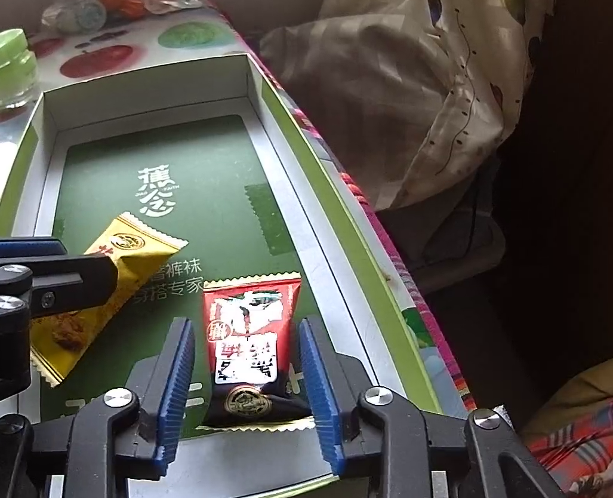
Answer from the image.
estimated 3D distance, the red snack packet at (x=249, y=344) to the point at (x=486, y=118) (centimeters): 47.6
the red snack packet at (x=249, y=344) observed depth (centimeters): 12.1
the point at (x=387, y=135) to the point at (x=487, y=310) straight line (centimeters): 53.6
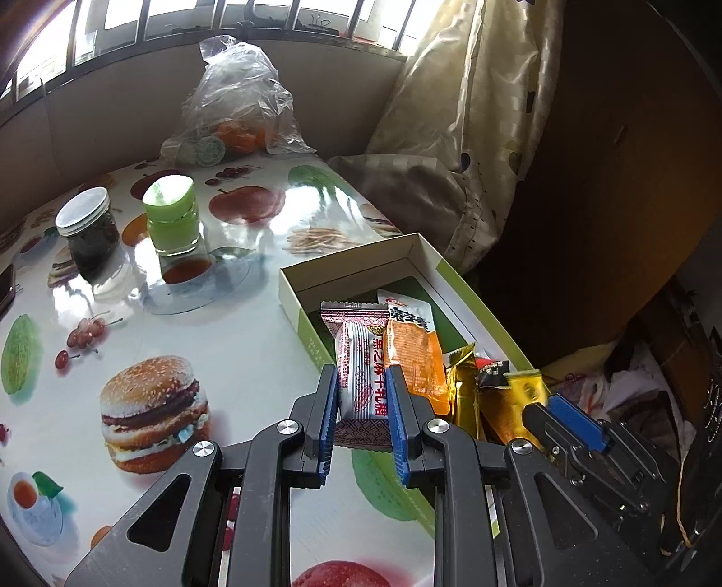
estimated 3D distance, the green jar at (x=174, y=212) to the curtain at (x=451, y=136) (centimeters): 57.7
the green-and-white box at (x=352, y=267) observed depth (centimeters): 24.8
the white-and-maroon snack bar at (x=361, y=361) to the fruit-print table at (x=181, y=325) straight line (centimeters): 15.8
